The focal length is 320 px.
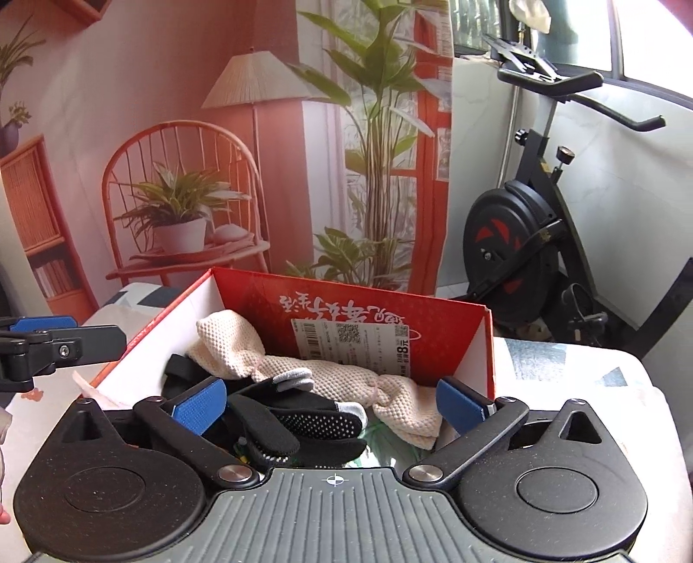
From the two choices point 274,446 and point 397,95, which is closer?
point 274,446

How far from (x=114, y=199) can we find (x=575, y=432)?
0.883 metres

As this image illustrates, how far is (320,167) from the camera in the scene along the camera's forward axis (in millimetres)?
727

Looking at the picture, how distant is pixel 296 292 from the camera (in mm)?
339

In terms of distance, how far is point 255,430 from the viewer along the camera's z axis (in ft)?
0.633

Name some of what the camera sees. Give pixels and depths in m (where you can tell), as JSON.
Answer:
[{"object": "exercise bike", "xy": [520, 243], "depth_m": 0.872}, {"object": "cream knitted cloth", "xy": [316, 370]}]

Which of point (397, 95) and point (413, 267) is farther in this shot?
point (413, 267)

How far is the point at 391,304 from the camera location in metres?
0.306

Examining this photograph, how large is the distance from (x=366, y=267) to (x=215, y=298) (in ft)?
1.936

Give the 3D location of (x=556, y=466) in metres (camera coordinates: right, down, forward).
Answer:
(0.048, 0.035, 0.050)

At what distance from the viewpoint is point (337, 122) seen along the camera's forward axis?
671mm

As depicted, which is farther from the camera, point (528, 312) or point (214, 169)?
point (528, 312)

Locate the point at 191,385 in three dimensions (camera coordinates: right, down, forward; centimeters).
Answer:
(-14.1, 8.3, 29.9)

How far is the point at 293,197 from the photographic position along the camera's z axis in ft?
2.491

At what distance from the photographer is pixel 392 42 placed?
1.864 feet

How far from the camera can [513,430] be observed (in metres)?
0.072

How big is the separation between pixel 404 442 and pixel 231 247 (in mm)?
663

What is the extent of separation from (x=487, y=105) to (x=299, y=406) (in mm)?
1288
